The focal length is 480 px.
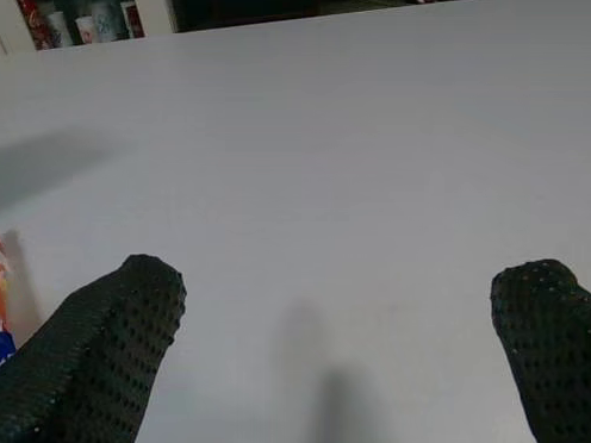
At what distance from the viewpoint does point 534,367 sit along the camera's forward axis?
85mm

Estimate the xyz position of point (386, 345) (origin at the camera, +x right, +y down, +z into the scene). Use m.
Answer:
(0.036, 0.049, 0.187)

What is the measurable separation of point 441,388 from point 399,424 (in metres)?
0.021

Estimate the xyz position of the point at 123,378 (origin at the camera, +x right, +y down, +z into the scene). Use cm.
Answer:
(-2.7, 2.5, 7.5)

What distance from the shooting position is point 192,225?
0.274m

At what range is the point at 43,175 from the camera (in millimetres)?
351

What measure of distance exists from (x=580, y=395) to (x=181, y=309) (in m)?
0.075

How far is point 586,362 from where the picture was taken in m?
0.071

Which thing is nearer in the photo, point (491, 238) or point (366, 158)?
point (491, 238)

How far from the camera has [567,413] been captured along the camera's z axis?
75 millimetres

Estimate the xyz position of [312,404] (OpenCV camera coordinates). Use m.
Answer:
(0.006, 0.065, 0.170)

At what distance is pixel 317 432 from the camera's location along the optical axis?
16.1 centimetres

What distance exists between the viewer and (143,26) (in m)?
0.993

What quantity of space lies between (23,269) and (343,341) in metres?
0.178

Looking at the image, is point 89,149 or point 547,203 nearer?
point 547,203

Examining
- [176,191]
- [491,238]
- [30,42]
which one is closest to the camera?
[491,238]

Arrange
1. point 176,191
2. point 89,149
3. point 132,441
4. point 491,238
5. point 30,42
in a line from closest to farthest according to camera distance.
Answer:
point 132,441, point 491,238, point 176,191, point 89,149, point 30,42

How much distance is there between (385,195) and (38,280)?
7.52 inches

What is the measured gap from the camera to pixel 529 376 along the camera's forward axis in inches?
3.41

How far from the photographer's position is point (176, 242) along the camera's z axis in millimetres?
263

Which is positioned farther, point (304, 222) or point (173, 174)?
point (173, 174)

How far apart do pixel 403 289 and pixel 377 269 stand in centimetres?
1.8

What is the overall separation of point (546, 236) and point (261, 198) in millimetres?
155
